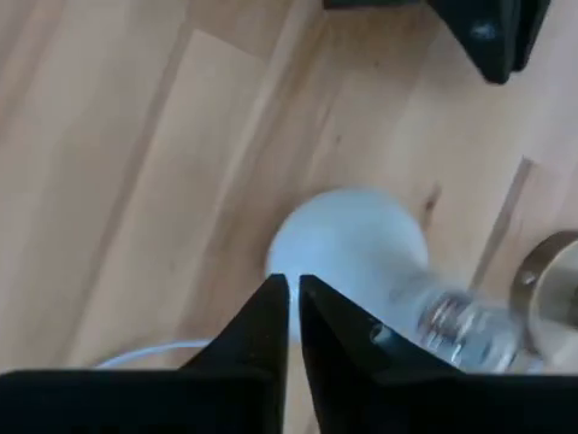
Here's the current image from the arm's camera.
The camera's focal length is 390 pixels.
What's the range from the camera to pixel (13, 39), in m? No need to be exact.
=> 0.17
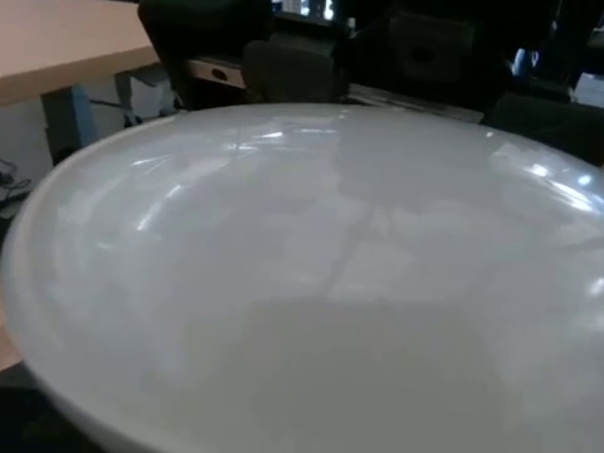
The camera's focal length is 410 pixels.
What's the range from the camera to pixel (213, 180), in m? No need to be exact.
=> 0.09
